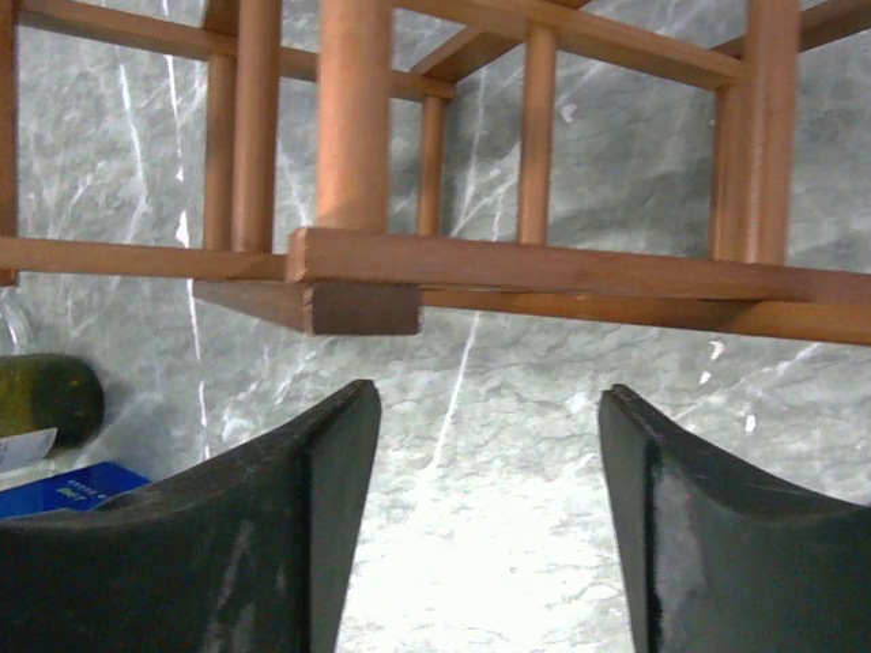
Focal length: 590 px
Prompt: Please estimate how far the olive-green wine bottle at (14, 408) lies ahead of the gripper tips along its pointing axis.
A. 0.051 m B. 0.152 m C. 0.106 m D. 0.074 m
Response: C

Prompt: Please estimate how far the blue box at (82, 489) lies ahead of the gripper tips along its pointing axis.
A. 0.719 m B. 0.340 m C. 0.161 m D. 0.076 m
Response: D

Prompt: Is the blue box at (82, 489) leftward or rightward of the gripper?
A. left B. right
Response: A

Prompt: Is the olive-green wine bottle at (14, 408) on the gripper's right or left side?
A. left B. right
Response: A

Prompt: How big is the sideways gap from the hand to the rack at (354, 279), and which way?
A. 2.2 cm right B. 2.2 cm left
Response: B

